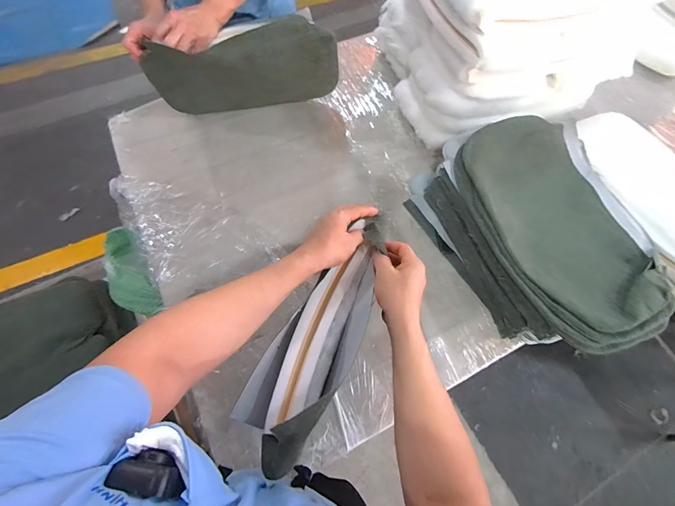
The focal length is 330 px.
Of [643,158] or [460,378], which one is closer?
[460,378]

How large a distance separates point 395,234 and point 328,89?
0.443 metres

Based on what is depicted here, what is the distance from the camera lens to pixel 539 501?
48.89 inches

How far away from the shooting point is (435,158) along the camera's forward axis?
885 millimetres

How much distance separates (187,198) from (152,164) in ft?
0.469

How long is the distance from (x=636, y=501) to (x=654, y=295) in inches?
47.51

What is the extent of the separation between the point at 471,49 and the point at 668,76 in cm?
85.7

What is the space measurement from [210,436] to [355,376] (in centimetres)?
29.3

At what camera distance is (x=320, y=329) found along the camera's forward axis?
1.656ft

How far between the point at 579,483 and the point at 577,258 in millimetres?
1142

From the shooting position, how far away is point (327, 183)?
33.10 inches

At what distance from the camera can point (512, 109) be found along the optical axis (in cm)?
81.6

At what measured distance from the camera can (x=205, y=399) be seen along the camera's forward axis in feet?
2.131

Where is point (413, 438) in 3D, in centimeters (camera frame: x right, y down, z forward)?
(9.5, 23.0, 41.4)

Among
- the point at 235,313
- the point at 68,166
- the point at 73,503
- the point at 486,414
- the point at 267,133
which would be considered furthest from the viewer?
the point at 68,166

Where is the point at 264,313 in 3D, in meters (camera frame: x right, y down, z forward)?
(-0.099, 0.082, 0.452)

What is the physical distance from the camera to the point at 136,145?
0.877 meters

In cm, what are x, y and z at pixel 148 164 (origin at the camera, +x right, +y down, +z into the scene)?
(-47.7, -22.3, 84.1)

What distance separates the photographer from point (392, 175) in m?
0.854

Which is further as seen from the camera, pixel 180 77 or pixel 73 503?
pixel 180 77

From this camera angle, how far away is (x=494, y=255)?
2.155 ft

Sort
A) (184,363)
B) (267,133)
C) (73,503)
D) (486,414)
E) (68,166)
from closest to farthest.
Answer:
(73,503), (184,363), (267,133), (486,414), (68,166)
